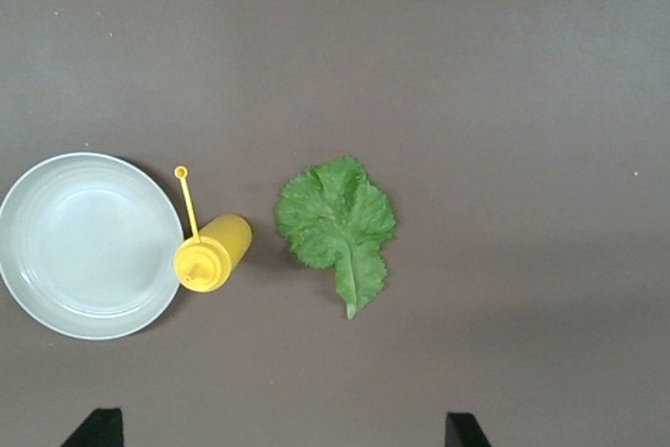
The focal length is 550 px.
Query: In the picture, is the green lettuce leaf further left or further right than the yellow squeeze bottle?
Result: right
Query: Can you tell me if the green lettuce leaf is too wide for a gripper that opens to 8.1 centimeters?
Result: yes
